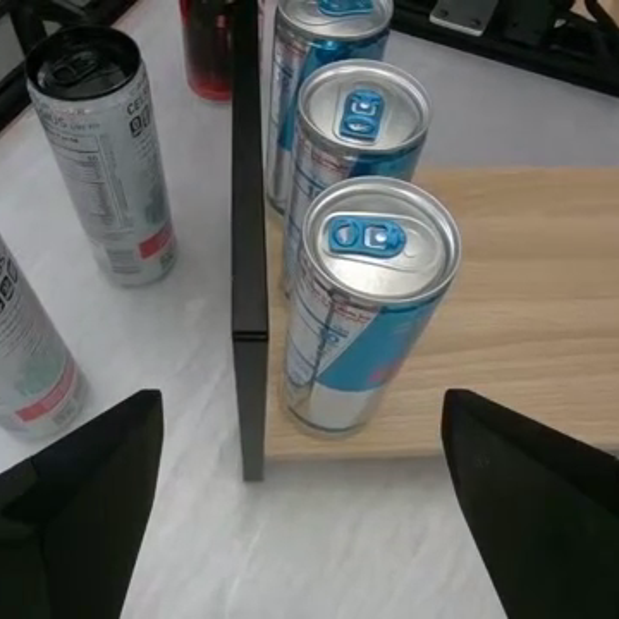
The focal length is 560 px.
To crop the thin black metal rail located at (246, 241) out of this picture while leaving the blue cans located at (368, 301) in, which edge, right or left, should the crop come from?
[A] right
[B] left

B

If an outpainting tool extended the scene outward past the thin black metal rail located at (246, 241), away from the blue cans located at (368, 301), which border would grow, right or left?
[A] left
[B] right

A

